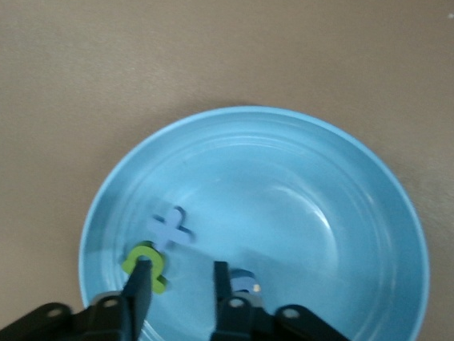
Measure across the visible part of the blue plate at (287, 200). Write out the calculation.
True span ≈ 19.0 cm
Edges: (83, 234), (422, 234)
Apparent span = 422 - 83 = 339 px
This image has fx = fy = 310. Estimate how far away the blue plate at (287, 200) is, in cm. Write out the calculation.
Distance = focal length * true span / apparent span = 310 * 19.0 / 339 = 17.4 cm
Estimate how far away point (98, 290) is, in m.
0.20
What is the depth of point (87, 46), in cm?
19.3
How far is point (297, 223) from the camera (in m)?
0.19
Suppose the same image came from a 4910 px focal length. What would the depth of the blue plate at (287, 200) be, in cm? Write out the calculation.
Distance = focal length * true span / apparent span = 4910 * 19.0 / 339 = 275.2 cm
